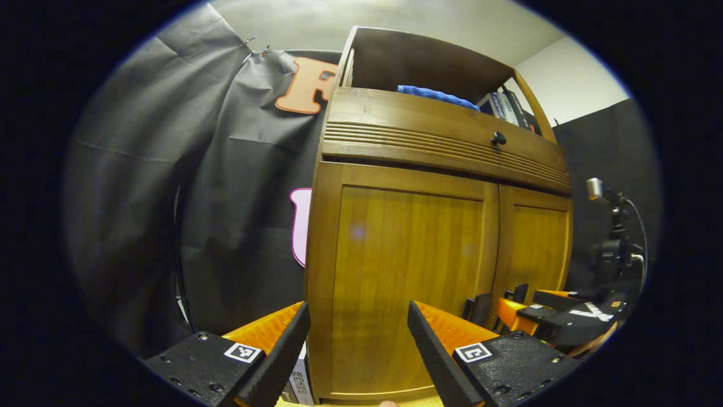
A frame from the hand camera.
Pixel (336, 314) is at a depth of 22.1 cm.
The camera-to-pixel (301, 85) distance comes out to 62.1 cm.
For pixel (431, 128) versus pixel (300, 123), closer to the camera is pixel (431, 128).
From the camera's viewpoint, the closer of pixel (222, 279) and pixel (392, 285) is pixel (392, 285).
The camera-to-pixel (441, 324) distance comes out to 10.1 cm.
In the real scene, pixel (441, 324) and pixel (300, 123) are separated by 70.1 cm, point to point.
